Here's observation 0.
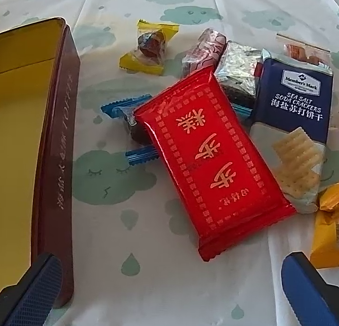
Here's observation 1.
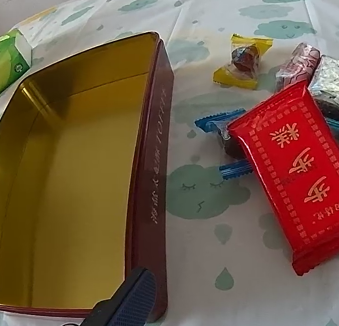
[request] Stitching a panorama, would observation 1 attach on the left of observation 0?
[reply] yes
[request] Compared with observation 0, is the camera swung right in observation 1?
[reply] no
